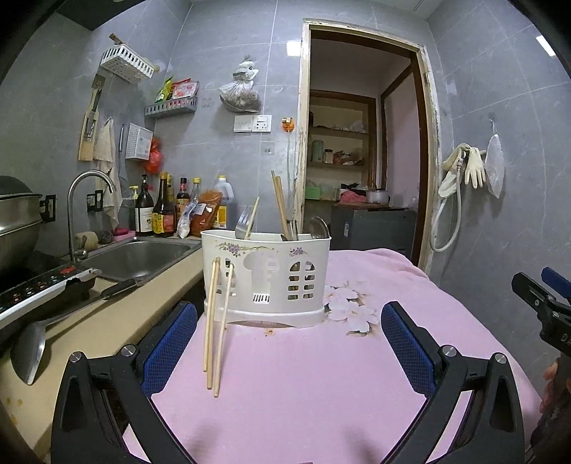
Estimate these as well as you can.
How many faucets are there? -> One faucet
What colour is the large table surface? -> The large table surface is pale pink.
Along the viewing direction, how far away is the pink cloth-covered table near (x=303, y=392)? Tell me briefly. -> About 0.180m from the camera.
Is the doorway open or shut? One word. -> Open
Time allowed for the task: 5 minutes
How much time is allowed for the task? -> 5 minutes
